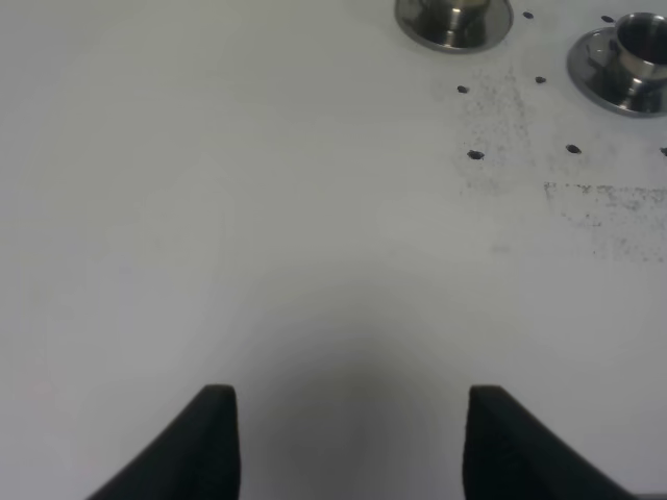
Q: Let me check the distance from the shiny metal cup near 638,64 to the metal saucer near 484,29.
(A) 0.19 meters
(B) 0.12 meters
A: B
